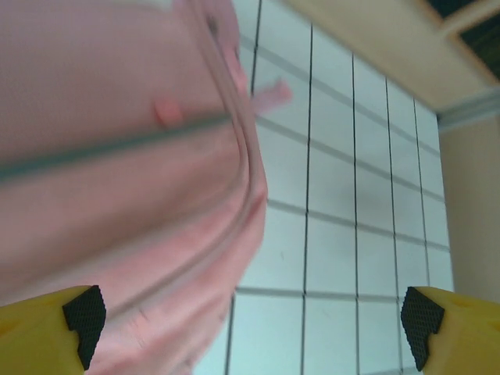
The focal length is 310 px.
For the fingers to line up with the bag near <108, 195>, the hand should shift 108 mm left.
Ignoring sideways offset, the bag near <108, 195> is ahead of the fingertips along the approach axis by 136 mm.
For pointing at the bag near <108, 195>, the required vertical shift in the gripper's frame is down.
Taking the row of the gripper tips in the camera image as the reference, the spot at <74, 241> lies above it.
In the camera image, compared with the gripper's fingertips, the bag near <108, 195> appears higher.
